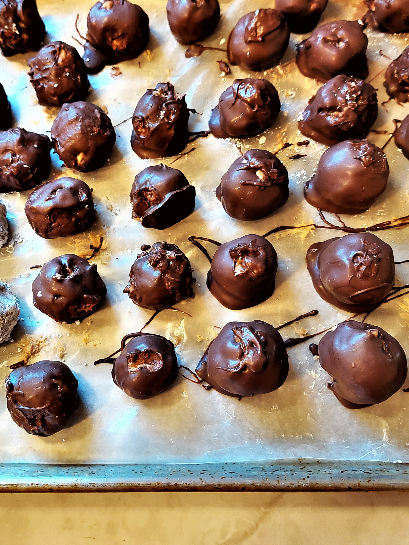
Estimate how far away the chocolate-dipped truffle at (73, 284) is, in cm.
30.9
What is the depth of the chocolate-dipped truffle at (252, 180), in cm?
32.1
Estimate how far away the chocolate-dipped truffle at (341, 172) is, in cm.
32.6
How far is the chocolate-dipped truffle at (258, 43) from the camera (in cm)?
36.1
